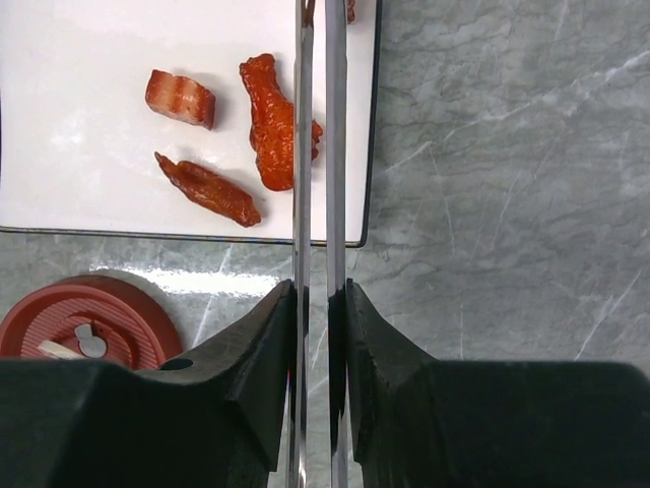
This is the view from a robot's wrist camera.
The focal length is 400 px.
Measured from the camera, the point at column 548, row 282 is 24 centimetres away.
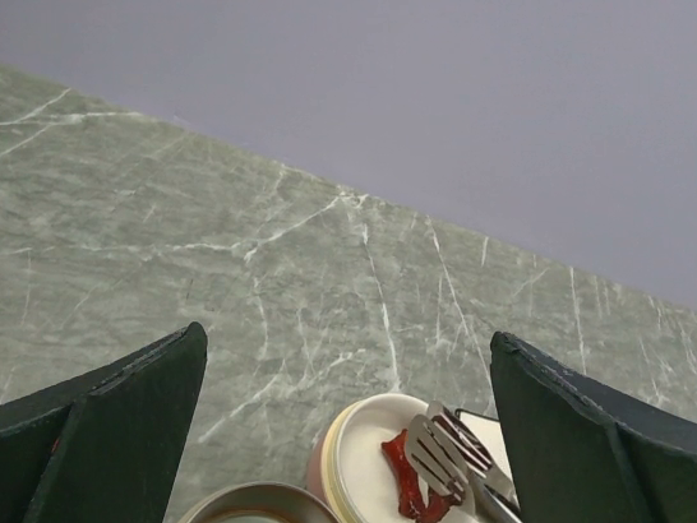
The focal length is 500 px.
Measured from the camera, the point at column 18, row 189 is 41 centimetres away.
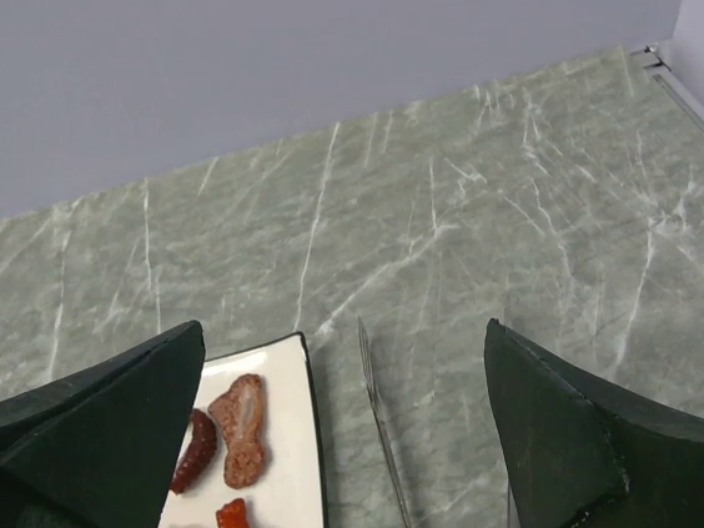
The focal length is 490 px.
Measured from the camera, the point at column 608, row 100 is 49 centimetres away.
